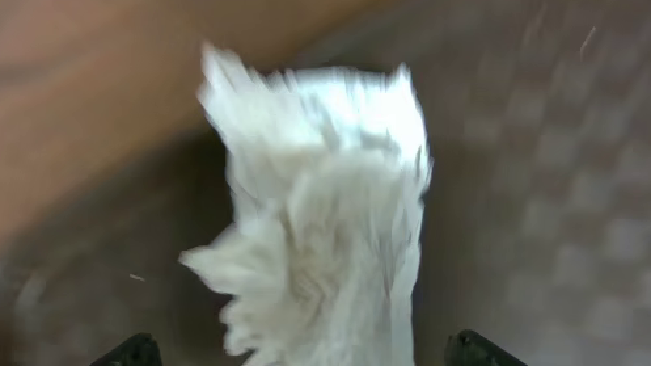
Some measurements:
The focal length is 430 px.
[INFO] pixel (185, 261) range from camera (m): 0.154
[INFO] the crumpled white tissue @ (324, 251) range from camera (m): 0.127
[INFO] pixel (207, 165) range from camera (m): 0.161
[INFO] pixel (199, 214) range from camera (m): 0.157
[INFO] pixel (7, 154) range from camera (m): 0.178
[INFO] pixel (144, 242) range from camera (m): 0.158
[INFO] measured depth of pixel (295, 360) (m): 0.123
